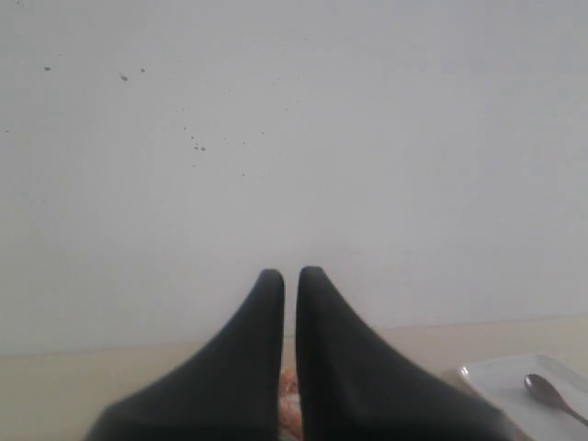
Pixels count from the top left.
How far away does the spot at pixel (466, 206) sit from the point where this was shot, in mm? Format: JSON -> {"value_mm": 831}
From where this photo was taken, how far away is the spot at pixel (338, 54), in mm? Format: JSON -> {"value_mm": 717}
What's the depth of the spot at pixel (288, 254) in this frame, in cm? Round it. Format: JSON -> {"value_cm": 77}
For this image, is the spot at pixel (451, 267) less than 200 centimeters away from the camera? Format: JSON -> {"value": true}
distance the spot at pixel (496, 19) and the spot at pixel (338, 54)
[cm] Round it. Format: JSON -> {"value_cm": 27}
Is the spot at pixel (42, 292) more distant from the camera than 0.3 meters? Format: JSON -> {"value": true}
